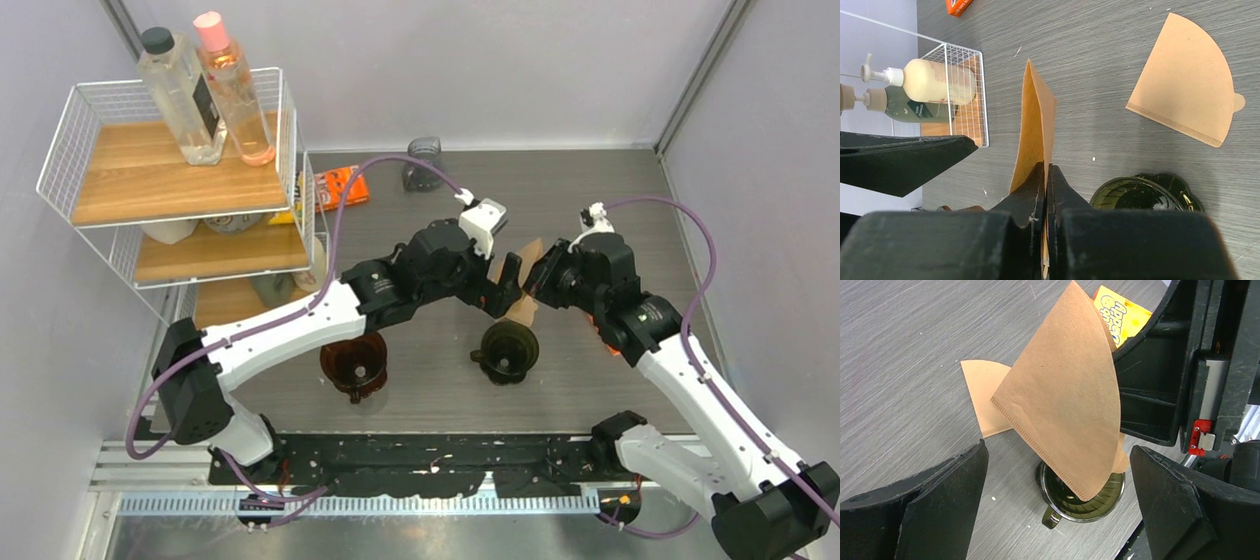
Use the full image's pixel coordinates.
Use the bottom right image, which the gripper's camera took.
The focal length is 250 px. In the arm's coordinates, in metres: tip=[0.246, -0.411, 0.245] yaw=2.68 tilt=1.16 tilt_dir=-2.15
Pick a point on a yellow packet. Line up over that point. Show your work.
Yellow packet: pixel (1119, 317)
Spot straight below the gripper: (1044, 461)
Gap right in the picture ~ 0.140 m
Gap up in the picture ~ 0.251 m
Picture right, in the arm's axes = (cos(yaw), sin(yaw)) = (cos(2.68), sin(2.68)) = (-0.895, 0.445)
Picture up, in the arm's axes = (-sin(yaw), cos(yaw)) = (-0.445, -0.895)
Move = gap right * picture right + gap up * picture up = 0.140 * (-0.895, 0.445) + 0.251 * (-0.445, -0.895) = (-0.237, -0.162) m
Target = tip + move = (0.246, -0.411) + (-0.237, -0.162) = (0.009, -0.573) m
Length of the move = sqrt((-0.237)**2 + (-0.162)**2) = 0.287 m
Lined up already (within 0.02 m)? 0.287 >= 0.02, so no
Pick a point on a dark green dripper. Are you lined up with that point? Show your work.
Dark green dripper: pixel (1097, 506)
Spot straight below the gripper: (1044, 461)
Gap right in the picture ~ 0.086 m
Gap up in the picture ~ -0.042 m
Picture right, in the arm's axes = (cos(yaw), sin(yaw)) = (cos(2.68), sin(2.68)) = (-0.895, 0.445)
Picture up, in the arm's axes = (-sin(yaw), cos(yaw)) = (-0.445, -0.895)
Move = gap right * picture right + gap up * picture up = 0.086 * (-0.895, 0.445) + (-0.042) * (-0.445, -0.895) = (-0.058, 0.076) m
Target = tip + move = (0.246, -0.411) + (-0.058, 0.076) = (0.188, -0.335) m
Length of the move = sqrt((-0.058)**2 + 0.076**2) = 0.096 m
Lined up (within 0.02 m)? 0.096 >= 0.02, so no
